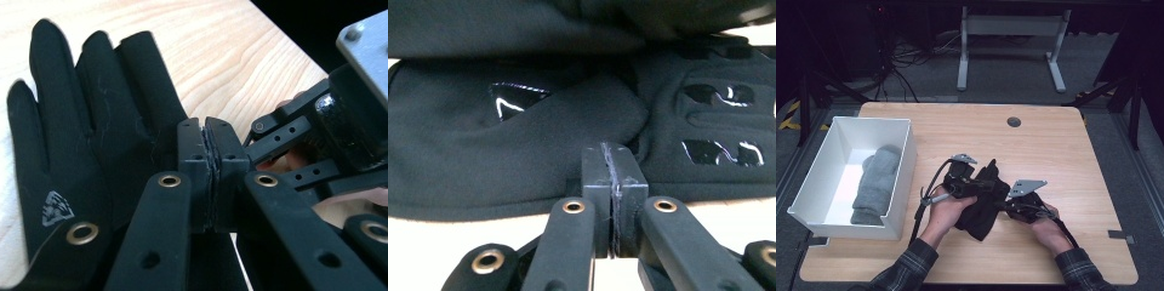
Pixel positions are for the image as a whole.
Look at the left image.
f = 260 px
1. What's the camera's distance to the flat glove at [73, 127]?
approx. 16.6 cm
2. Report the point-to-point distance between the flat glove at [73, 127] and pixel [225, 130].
approx. 10.7 cm
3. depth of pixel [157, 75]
approx. 18.6 cm
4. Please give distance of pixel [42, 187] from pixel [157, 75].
approx. 10.3 cm
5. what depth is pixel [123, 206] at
approx. 16.0 cm
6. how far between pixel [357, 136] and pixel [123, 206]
approx. 13.9 cm
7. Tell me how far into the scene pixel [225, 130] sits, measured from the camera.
approx. 10.9 cm
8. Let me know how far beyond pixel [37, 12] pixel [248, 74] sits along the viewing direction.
approx. 9.9 cm
